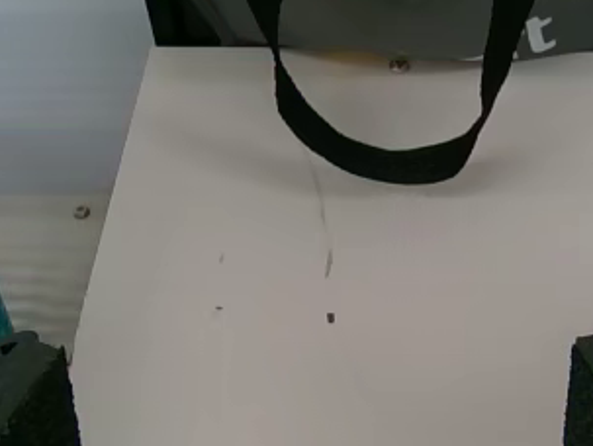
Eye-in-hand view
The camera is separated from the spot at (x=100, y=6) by 73.4 cm.
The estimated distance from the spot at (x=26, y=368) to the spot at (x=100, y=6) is 67.4 cm.
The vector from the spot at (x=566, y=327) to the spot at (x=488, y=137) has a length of 14.4 cm.
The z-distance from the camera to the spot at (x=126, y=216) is 44.6 cm.
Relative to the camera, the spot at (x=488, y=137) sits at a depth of 47.5 cm.
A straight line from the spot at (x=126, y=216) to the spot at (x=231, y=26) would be 15.4 cm long.
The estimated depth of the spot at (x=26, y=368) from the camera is 11.1 cm.
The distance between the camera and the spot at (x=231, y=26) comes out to 51.8 cm.
